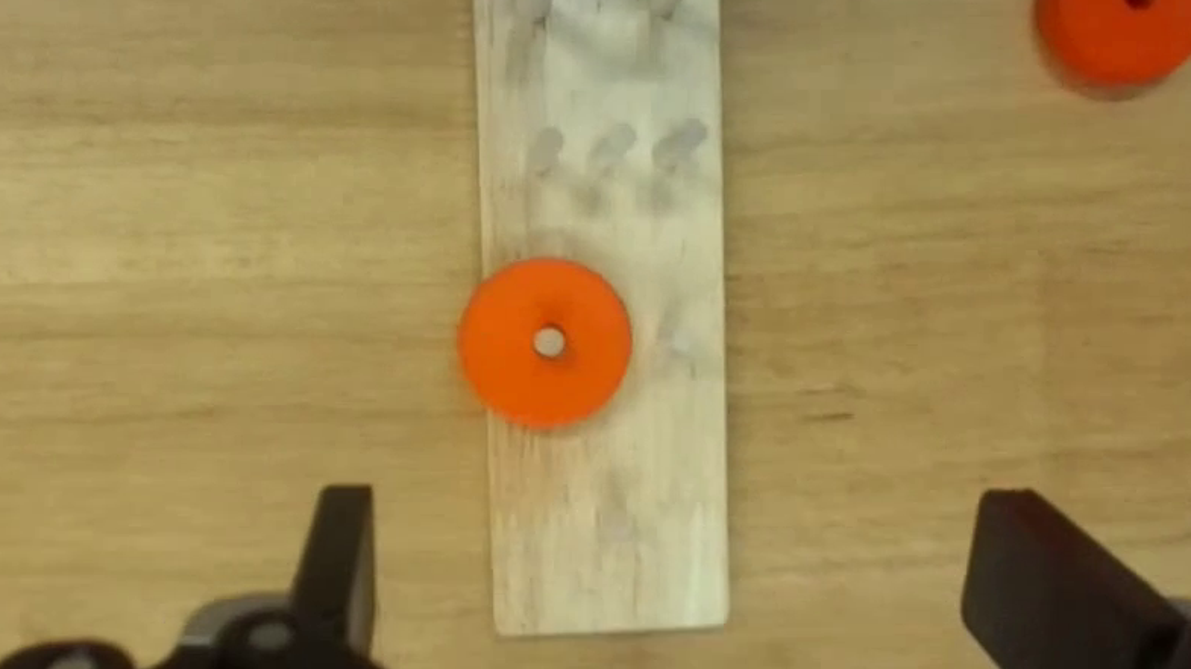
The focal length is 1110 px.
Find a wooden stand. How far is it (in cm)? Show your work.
Location: (607, 530)
Endpoints: (481, 242), (722, 239)
Size in the image = sqrt((722 - 481)^2 + (242 - 239)^2) = 241 px
Physical size: about 5.5 cm
Distance from the camera = focal length * physical size / size in the image = 1110 * 5.5 / 241 = 25.3 cm
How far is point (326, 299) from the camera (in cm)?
25.9
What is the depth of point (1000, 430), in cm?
26.3
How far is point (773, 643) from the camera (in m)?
0.267
